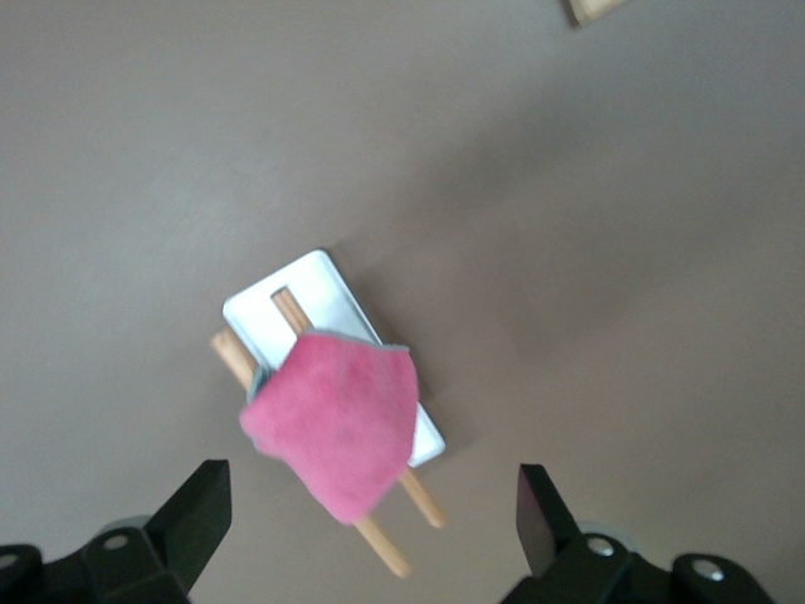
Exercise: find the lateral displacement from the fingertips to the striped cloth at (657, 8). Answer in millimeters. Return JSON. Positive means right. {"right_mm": null}
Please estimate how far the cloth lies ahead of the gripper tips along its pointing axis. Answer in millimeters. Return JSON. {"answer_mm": 175}
